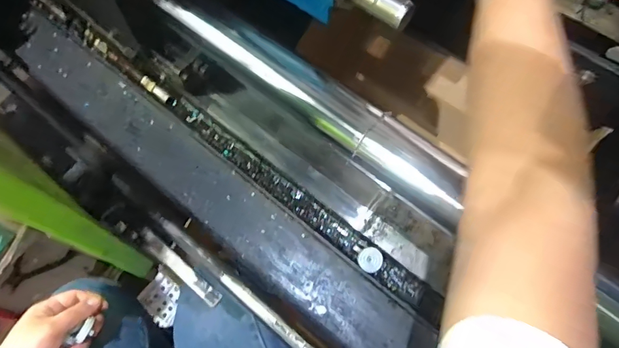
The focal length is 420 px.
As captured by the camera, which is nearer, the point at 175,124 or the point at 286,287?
the point at 286,287

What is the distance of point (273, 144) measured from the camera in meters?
0.588

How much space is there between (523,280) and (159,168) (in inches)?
18.63

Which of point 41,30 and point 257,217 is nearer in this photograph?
point 257,217

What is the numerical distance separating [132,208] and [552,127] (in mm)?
393

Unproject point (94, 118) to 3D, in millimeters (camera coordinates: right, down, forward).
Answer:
(-322, -84, 622)

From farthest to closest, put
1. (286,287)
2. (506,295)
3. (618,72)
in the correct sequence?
(618,72) > (286,287) > (506,295)

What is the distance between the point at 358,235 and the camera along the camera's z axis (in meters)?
0.529

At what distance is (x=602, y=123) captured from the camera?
63.7 centimetres

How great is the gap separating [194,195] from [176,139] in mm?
90

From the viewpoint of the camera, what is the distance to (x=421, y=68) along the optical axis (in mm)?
841

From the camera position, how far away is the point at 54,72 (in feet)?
2.142

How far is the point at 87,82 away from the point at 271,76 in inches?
11.82

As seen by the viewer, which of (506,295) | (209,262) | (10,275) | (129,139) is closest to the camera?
(506,295)

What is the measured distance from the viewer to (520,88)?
0.942 feet

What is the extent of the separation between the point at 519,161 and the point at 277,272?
1.086 feet

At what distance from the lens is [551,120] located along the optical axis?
27.4 cm

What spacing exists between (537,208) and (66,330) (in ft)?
1.586

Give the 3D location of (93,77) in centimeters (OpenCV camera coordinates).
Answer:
(-33.3, -14.9, 64.2)

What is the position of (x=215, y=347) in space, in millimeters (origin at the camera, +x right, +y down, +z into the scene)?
(-118, 219, 524)

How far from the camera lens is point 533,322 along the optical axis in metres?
0.248

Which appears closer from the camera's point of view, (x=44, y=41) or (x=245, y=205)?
(x=245, y=205)

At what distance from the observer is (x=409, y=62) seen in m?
0.847
